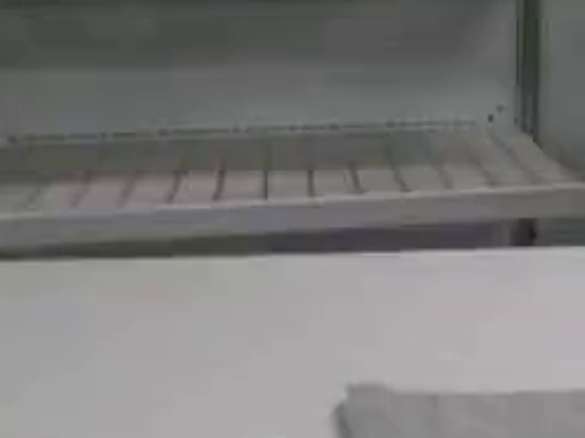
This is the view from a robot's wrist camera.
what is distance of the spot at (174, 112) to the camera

Around 1301 mm.

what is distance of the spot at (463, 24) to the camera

Around 1262 mm.

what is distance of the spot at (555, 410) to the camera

Around 385 mm.

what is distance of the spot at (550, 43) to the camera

Around 1153 mm.

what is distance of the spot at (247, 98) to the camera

Around 1295 mm.

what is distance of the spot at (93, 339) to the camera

Around 498 mm.

